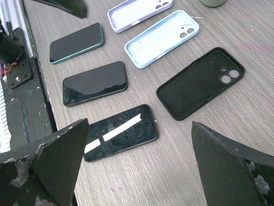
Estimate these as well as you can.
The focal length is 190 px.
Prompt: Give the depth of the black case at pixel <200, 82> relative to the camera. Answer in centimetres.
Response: 33.4cm.

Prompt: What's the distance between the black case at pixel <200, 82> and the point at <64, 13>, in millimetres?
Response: 426mm.

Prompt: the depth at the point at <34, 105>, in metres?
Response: 0.432m.

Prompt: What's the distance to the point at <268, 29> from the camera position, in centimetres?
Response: 33.4cm.

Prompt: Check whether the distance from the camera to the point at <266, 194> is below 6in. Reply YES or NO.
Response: YES.

